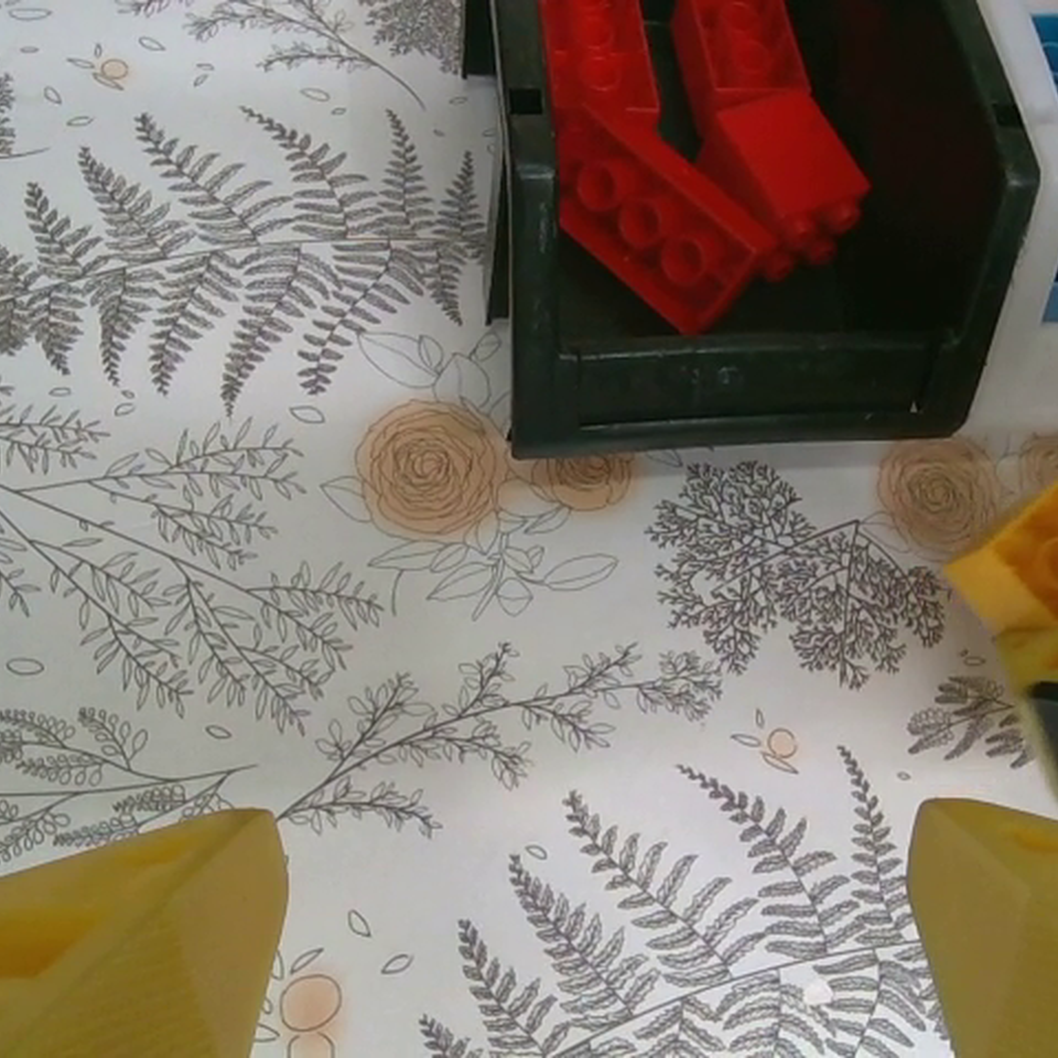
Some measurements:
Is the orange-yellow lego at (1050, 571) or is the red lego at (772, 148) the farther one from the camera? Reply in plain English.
The red lego.
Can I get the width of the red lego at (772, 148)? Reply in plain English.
About 0.049m across.
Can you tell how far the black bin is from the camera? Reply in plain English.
Somewhere near 0.211m.
